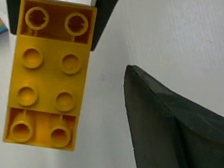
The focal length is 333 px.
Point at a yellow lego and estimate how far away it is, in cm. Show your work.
Location: (49, 81)
Edges: (39, 146), (59, 1)
Apparent size = sqrt((59 - 39)^2 + (146 - 1)^2) = 146 px
Real size ≈ 6.3 cm
Depth = focal length * real size / apparent size = 333 * 6.3 / 146 = 14.4 cm
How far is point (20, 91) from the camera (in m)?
0.141
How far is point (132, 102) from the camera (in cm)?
13.1
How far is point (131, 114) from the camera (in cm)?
13.4
